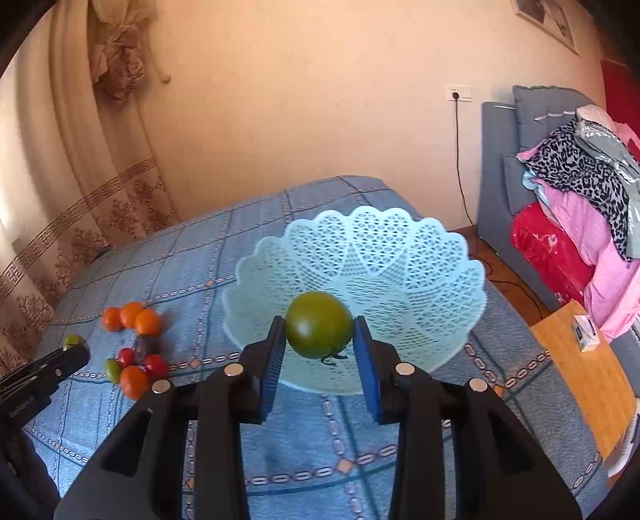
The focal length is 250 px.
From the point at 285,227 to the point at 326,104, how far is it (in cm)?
82.6

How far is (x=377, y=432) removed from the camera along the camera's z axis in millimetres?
135

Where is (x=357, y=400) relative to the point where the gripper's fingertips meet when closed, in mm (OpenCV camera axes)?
(29, 65, 30)

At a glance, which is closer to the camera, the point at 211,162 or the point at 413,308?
the point at 413,308

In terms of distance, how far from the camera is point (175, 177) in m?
0.983

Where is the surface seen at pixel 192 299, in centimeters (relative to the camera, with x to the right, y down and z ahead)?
(-16.7, 4.9, 29.8)

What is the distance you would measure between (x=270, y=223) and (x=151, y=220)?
0.901m

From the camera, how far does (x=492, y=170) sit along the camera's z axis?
1.047 meters

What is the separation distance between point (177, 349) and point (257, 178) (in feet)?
3.174

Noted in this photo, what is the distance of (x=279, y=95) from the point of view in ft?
2.828

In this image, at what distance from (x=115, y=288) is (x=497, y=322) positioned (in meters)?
0.574

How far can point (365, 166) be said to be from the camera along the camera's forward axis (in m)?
1.094

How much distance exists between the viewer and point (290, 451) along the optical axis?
139mm

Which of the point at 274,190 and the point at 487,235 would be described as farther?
the point at 487,235

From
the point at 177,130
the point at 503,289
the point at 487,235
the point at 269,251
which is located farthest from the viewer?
the point at 487,235

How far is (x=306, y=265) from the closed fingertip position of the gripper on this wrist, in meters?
0.148

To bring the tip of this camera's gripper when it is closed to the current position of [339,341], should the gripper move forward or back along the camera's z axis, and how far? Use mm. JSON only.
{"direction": "back", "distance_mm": 22}

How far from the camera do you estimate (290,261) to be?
0.269 m

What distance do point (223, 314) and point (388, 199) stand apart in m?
0.310

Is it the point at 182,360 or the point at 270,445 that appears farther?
the point at 182,360

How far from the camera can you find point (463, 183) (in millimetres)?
1189

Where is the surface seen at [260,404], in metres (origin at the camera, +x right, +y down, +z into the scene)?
(-0.018, 0.045, 0.067)

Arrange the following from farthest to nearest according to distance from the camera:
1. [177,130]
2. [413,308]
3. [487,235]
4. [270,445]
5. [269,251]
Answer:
[487,235] → [177,130] → [269,251] → [413,308] → [270,445]

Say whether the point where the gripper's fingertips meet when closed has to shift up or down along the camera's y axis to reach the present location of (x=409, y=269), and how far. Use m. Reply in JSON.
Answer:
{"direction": "up", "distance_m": 0.030}

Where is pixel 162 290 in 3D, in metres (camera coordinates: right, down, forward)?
(-0.237, 0.043, 0.322)

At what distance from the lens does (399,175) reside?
113.7 cm

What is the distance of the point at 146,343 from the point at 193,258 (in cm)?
19.1
